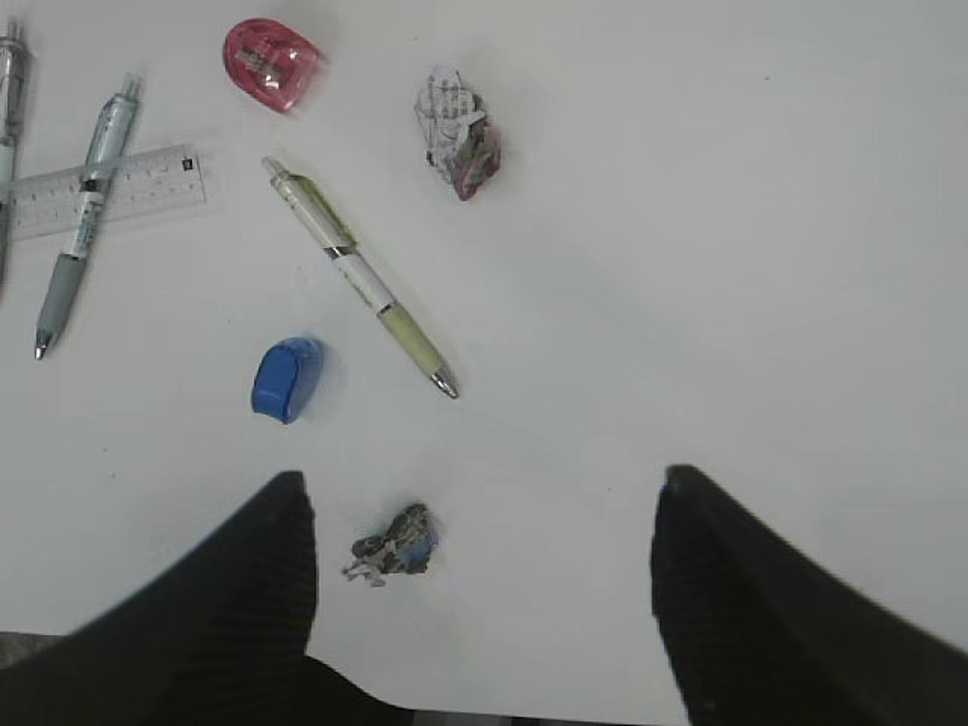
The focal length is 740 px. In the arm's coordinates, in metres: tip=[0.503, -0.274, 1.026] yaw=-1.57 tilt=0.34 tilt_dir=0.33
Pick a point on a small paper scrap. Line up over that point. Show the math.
Small paper scrap: at (397, 546)
Going straight down, the gripper lands at: (526, 333)
Error right in the picture ≈ -0.058 m
Error up in the picture ≈ -0.095 m
Picture right, in the arm's axes = (cos(yaw), sin(yaw)) = (cos(-1.57), sin(-1.57)) = (0.001, -1.000)
Picture up, in the arm's axes = (-sin(yaw), cos(yaw)) = (1.000, 0.001)
Move = error right * picture right + error up * picture up = -0.058 * (0.001, -1.000) + (-0.095) * (1.000, 0.001) = (-0.095, 0.058) m
Goal = tip + move = (0.503, -0.274) + (-0.095, 0.058) = (0.408, -0.216) m
Distance to move = sqrt((-0.095)^2 + 0.058^2) = 0.111 m
Lined up already (within 0.02 m)? 0.111 >= 0.02, so no
